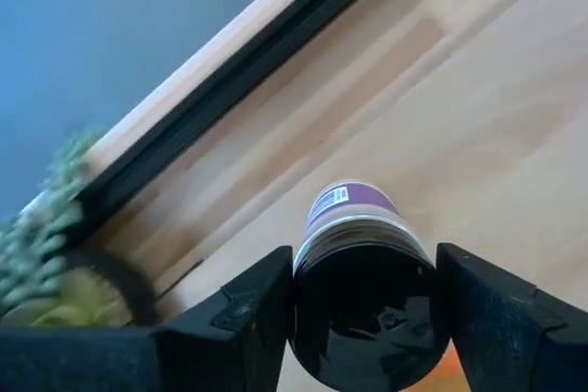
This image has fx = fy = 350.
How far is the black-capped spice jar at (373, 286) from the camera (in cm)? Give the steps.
True span ≈ 3.5 cm
Opposite edges: (295, 286), (437, 286)
Apparent span = 437 - 295 = 142 px
Distance from the camera = focal length * true span / apparent span = 350 * 3.5 / 142 = 8.6 cm
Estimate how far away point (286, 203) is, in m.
0.201
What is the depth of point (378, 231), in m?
0.096
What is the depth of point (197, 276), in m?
0.207
